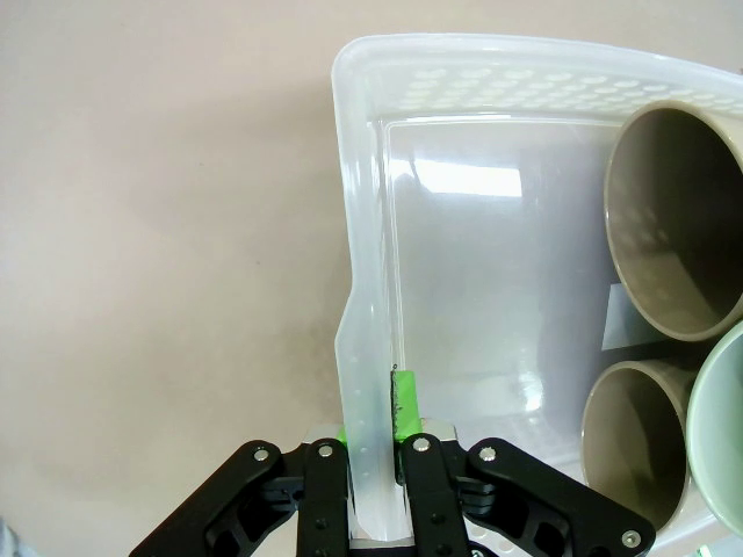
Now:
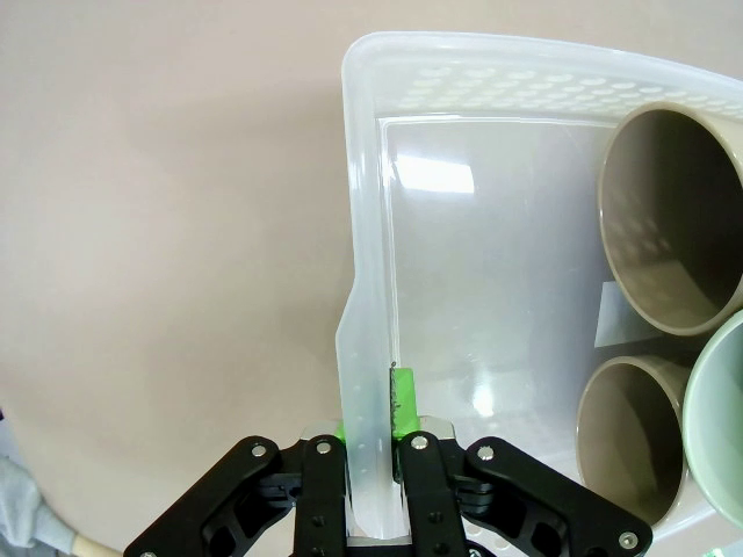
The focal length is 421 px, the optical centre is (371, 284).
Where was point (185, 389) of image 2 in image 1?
[98, 399]
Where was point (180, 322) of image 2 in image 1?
[85, 329]
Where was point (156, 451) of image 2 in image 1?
[83, 463]
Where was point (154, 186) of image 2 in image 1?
[52, 187]
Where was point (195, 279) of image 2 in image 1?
[93, 283]
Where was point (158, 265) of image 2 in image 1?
[60, 270]
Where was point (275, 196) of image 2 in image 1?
[162, 190]
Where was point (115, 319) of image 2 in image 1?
[29, 328]
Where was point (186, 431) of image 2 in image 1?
[105, 442]
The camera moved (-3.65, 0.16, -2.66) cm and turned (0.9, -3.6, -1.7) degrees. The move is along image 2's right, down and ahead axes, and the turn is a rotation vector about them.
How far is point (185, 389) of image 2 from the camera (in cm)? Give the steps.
Match in image 1: (98, 399)
Lens distortion: too large to triangulate
Estimated depth ≈ 25.6 cm
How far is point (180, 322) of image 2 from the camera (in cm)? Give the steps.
Match in image 1: (85, 329)
Lens distortion: too large to triangulate
Estimated depth ≈ 24.2 cm
